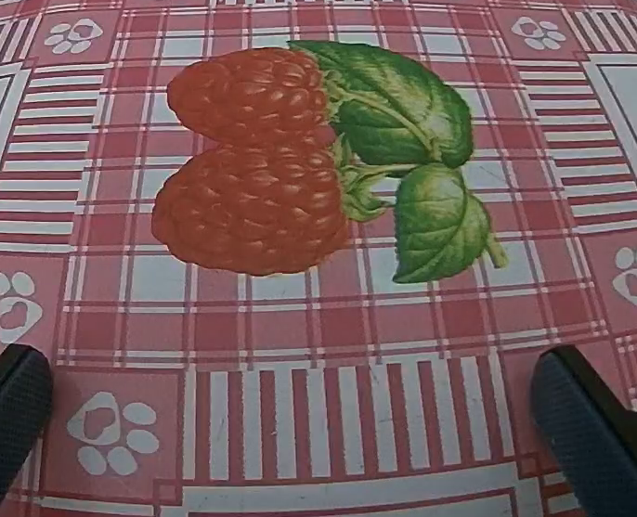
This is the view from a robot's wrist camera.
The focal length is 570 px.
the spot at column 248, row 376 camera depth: 11.6cm
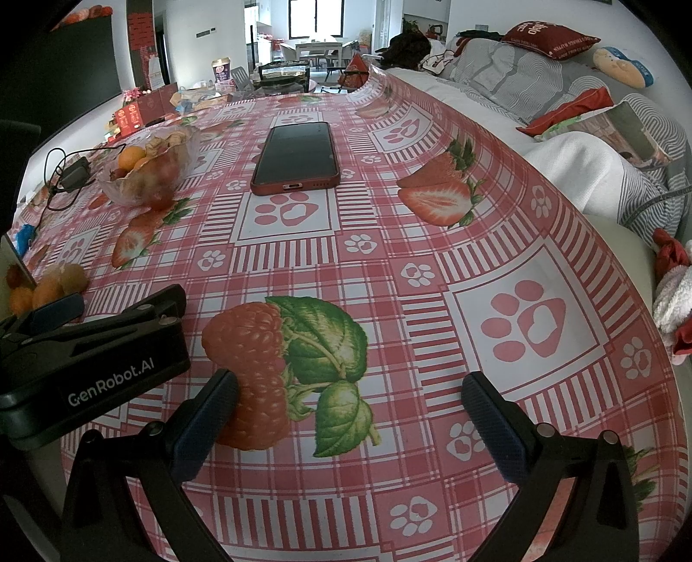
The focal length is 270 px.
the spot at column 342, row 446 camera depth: 9.7cm
